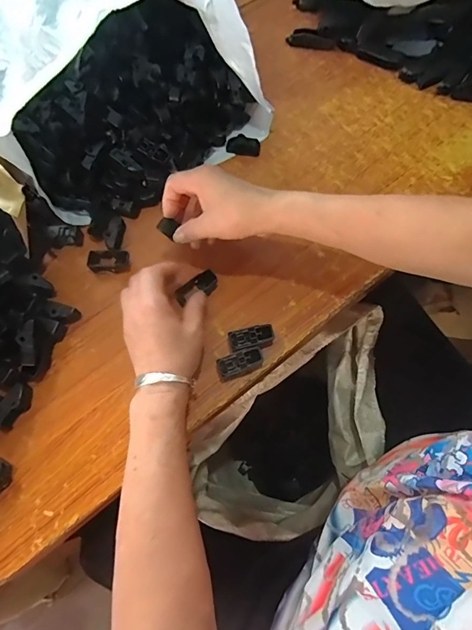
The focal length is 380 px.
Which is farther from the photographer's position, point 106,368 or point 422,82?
point 422,82

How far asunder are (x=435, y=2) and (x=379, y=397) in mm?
556

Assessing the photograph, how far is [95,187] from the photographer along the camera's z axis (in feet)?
1.61

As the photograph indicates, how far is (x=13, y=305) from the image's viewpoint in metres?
0.43

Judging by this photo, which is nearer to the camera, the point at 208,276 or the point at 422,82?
the point at 208,276

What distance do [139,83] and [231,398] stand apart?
1.427 feet

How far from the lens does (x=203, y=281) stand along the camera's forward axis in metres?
0.46

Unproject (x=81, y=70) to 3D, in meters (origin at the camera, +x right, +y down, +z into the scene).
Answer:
(-0.201, -0.317, 0.525)

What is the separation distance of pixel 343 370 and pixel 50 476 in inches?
16.40

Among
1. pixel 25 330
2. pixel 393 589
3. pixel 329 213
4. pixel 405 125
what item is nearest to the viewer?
pixel 393 589

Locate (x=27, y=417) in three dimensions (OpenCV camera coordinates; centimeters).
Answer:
(-22.6, 11.2, 41.8)

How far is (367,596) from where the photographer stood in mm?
238

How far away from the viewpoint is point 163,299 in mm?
381

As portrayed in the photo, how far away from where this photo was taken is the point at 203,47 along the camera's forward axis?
1.761ft

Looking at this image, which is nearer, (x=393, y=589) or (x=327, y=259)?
(x=393, y=589)

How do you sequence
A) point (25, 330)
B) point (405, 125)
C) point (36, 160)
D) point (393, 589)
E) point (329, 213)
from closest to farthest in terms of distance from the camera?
point (393, 589) < point (329, 213) < point (25, 330) < point (36, 160) < point (405, 125)

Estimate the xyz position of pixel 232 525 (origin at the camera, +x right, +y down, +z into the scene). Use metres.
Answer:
(-0.004, 0.272, 0.476)

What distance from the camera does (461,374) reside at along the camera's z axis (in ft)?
1.74

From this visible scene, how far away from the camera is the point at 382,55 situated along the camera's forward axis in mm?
592

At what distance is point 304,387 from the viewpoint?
2.996 feet

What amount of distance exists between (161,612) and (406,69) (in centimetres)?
71.7

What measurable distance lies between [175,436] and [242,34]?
1.479 feet
